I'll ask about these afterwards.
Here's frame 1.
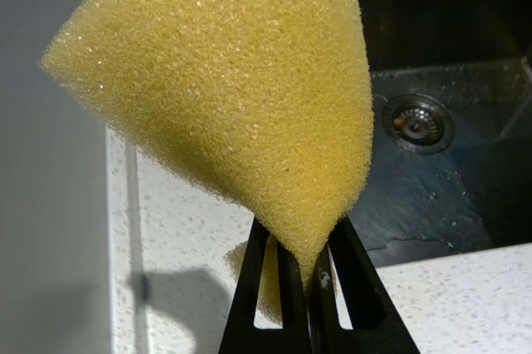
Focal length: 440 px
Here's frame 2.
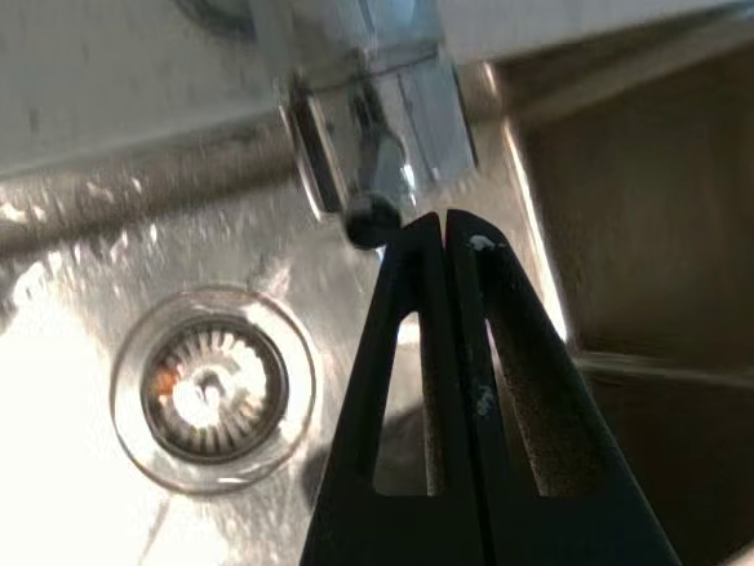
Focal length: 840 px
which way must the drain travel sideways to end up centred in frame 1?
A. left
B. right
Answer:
A
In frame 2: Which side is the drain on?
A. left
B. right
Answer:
A
